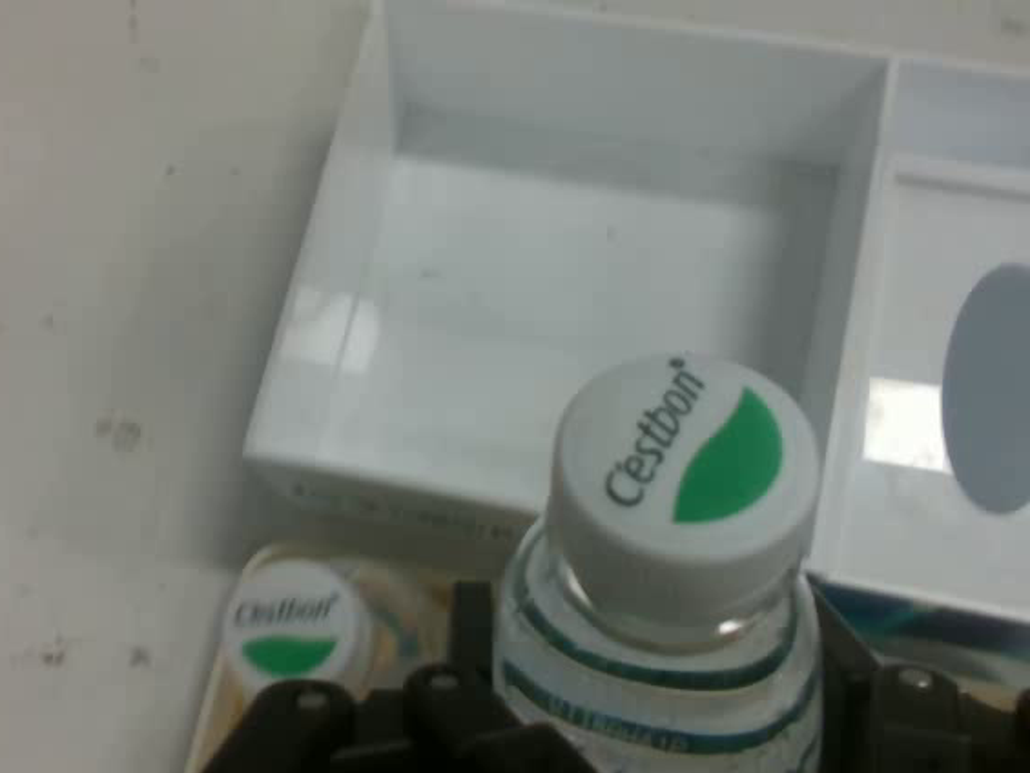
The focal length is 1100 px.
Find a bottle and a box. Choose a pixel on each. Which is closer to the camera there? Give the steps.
Bottle: pixel (659, 629), depth: about 13.7 cm
Box: pixel (562, 195), depth: about 47.8 cm
Depths: 13.7 < 47.8
Closer: bottle
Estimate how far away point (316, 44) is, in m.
0.515
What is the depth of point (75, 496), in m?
0.460
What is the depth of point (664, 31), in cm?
42.4
